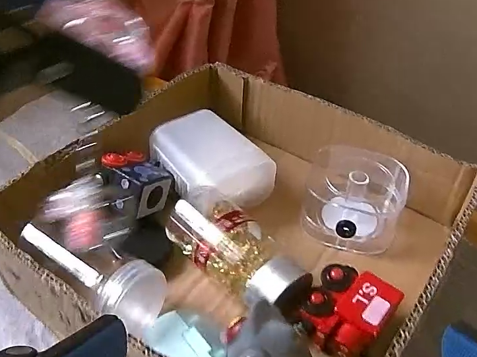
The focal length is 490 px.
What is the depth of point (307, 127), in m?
0.408
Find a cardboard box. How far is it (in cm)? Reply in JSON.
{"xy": [289, 124], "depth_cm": 41.5}
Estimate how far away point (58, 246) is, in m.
0.277
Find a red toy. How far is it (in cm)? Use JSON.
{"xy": [344, 314], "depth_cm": 27.6}
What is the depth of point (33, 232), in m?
0.283
